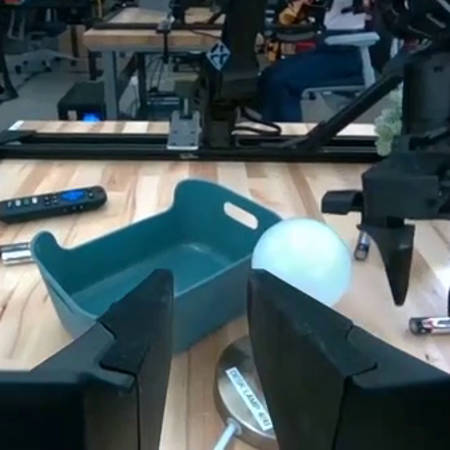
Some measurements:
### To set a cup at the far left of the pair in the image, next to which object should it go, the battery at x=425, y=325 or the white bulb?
The white bulb

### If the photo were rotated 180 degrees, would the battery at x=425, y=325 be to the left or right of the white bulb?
Left

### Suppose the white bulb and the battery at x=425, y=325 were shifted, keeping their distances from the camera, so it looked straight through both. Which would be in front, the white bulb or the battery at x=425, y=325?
The white bulb

